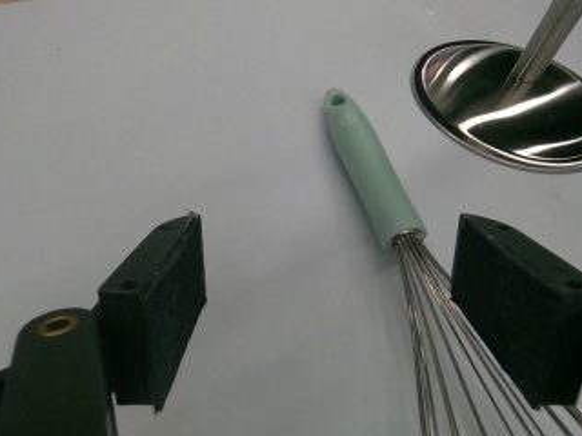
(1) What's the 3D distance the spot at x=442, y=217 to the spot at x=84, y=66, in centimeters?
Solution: 25.6 centimeters
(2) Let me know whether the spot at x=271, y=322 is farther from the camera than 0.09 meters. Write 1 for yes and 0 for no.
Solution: 1
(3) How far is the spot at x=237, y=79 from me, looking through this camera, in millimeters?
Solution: 276 millimeters
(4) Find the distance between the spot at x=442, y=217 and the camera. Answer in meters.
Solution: 0.220 meters
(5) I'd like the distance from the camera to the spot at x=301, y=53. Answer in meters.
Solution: 0.301 meters
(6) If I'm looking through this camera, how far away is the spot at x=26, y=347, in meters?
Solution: 0.060 meters
